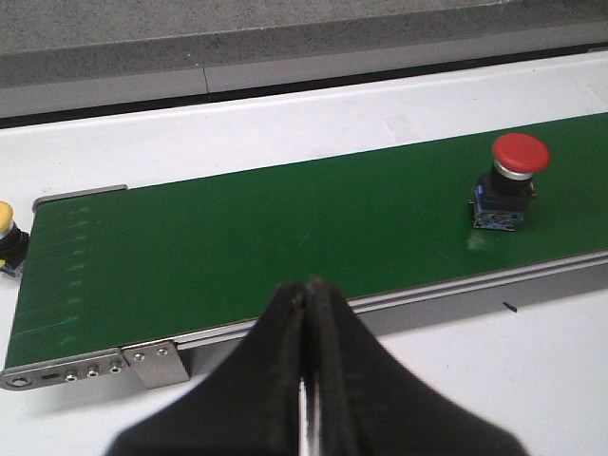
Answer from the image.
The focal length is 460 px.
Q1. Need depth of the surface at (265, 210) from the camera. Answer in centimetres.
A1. ~39.3 centimetres

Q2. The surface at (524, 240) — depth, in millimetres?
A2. ~369 millimetres

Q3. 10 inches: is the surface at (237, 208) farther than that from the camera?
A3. yes

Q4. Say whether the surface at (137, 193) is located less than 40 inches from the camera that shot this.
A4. yes

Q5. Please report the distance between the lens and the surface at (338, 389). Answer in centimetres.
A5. ~7.1 centimetres

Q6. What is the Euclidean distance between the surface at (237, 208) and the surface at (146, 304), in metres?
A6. ~0.106 metres

